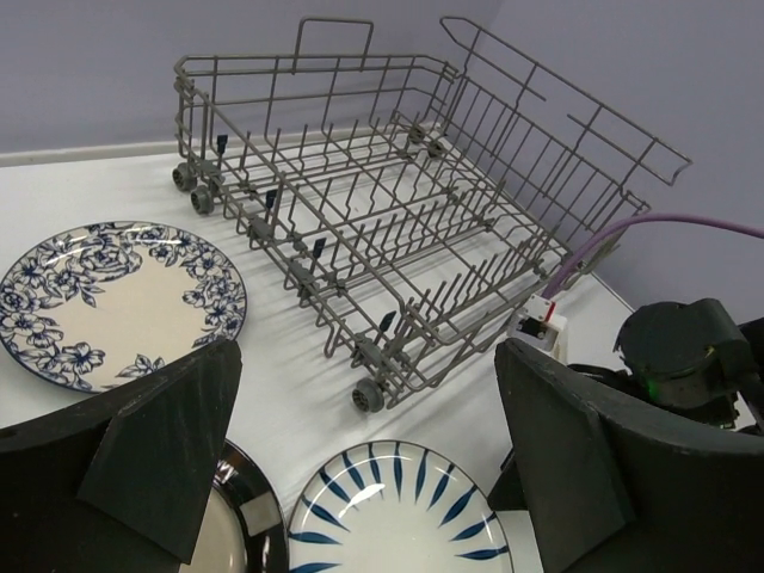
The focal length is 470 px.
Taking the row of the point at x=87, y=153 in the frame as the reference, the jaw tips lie below it.
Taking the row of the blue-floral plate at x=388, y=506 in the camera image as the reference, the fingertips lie above it.
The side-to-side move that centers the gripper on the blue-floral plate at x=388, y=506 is 0.9 cm right.
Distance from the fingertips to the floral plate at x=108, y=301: 40.8 cm.
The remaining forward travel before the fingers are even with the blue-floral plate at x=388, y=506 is 3.3 cm.
